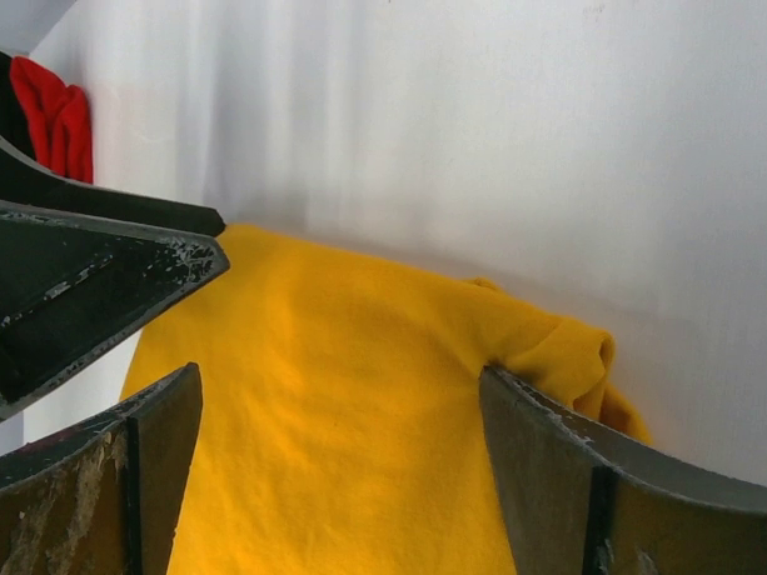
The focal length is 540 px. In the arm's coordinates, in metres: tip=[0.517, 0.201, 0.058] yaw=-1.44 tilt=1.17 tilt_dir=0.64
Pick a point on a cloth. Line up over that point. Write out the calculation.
Cloth: pixel (55, 105)
Where the gripper would land: (403, 374)
Error right in the image ≈ -0.357 m
Error up in the image ≈ 0.194 m
Image right, in the arm's axes = (cos(yaw), sin(yaw)) = (cos(-1.44), sin(-1.44)) = (0.130, -0.991)
Image up, in the arm's axes = (-sin(yaw), cos(yaw)) = (0.991, 0.130)
Move = error right × image right + error up × image up = -0.357 × (0.130, -0.991) + 0.194 × (0.991, 0.130) = (0.146, 0.379) m
New position = tip + move = (0.517, 0.201) + (0.146, 0.379) = (0.663, 0.580) m
Length of the move = √(0.146² + 0.379²) = 0.406 m
Lined up to begin with (within 0.02 m)? 0.406 ≥ 0.02, so no
